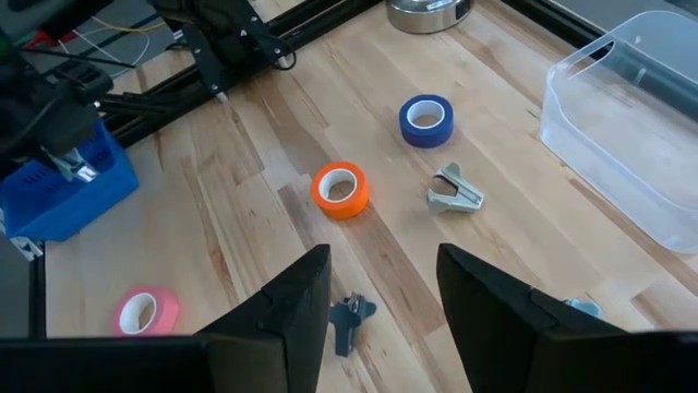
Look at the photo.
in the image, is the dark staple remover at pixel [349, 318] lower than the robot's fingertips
yep
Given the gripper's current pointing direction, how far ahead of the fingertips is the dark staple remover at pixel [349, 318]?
~155mm
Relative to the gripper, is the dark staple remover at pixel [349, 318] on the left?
yep
